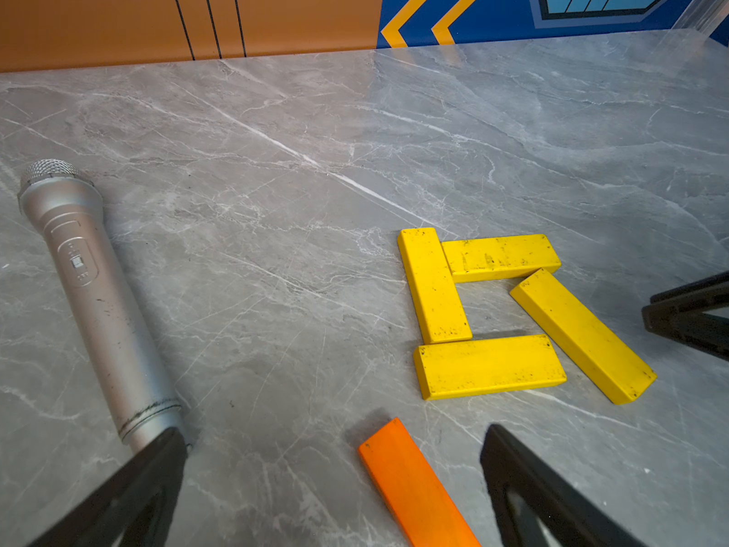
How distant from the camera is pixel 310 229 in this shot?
26.3 cm

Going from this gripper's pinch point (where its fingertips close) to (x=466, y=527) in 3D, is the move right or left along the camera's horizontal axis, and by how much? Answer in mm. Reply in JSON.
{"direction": "right", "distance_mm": 60}

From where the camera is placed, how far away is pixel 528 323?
0.243 m

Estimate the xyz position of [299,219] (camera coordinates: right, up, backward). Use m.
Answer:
(-0.059, 0.045, -0.267)

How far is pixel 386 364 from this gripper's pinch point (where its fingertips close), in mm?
119

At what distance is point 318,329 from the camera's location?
0.218 meters

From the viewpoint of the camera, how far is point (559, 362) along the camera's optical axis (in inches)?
8.42

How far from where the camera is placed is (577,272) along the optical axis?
0.895 feet

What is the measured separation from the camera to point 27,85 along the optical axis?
1.051 feet

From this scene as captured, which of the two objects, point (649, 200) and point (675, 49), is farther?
point (675, 49)

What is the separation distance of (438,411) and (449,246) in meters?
0.116

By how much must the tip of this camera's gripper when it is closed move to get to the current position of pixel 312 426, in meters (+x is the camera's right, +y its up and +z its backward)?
(-0.023, -0.039, -0.091)

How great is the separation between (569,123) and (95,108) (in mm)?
550

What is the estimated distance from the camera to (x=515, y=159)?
342 millimetres

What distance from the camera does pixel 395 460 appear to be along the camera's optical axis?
17.3cm

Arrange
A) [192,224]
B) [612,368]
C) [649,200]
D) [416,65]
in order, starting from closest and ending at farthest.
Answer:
[612,368] < [192,224] < [649,200] < [416,65]

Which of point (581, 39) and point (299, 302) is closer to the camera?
point (299, 302)

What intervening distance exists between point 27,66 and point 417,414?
0.609 metres

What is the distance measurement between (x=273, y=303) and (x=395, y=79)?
33.4 centimetres

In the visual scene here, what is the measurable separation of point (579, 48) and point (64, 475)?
745mm

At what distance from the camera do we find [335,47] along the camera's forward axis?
463 millimetres

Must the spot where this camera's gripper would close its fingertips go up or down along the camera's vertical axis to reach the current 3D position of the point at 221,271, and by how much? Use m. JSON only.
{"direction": "up", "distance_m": 0.050}

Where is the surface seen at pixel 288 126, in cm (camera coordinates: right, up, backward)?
(-8.6, 15.3, -33.2)

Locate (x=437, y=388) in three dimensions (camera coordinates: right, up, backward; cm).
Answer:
(4.3, -6.6, -19.4)

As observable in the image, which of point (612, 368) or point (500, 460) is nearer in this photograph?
point (500, 460)

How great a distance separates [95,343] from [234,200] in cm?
15.1

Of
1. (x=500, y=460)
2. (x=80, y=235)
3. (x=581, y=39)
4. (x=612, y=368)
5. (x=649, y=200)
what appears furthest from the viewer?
(x=581, y=39)
